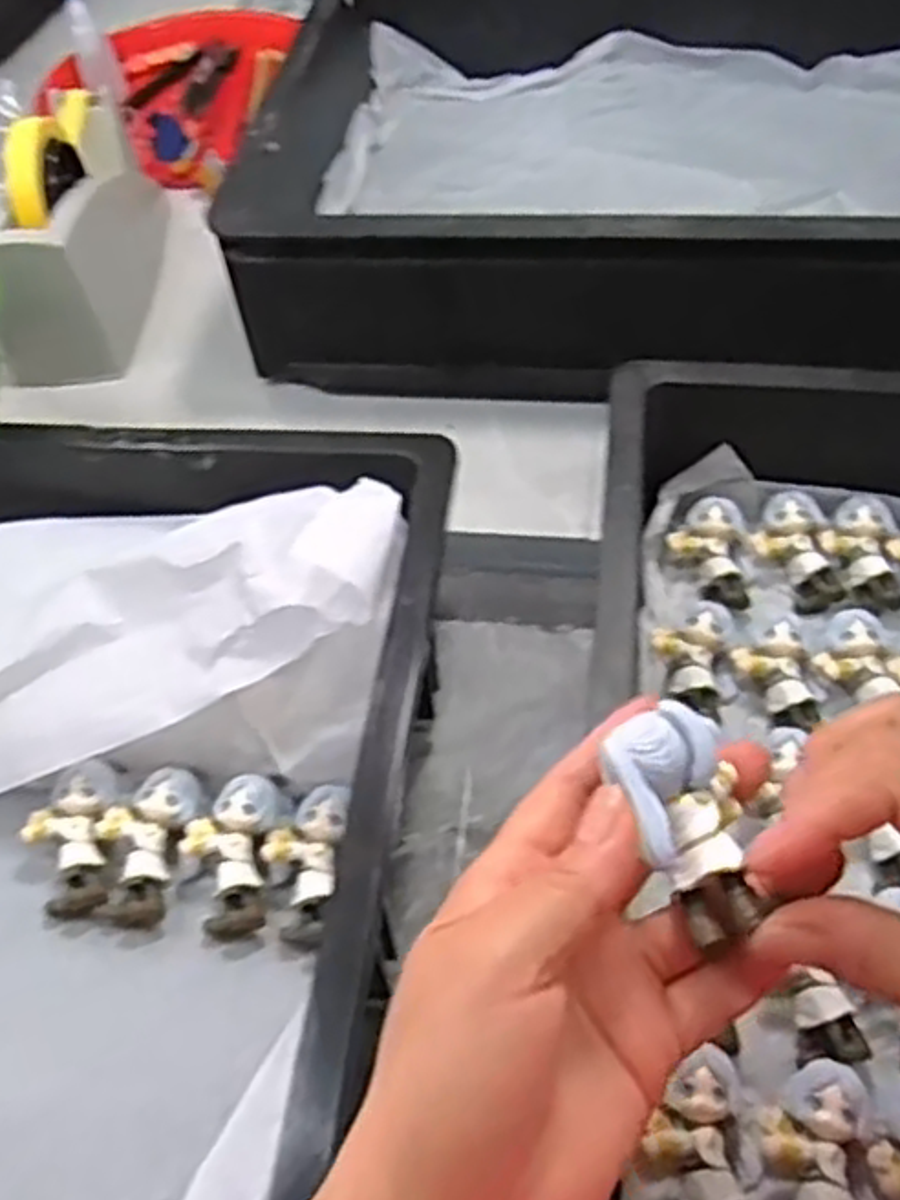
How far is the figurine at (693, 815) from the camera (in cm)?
29.3
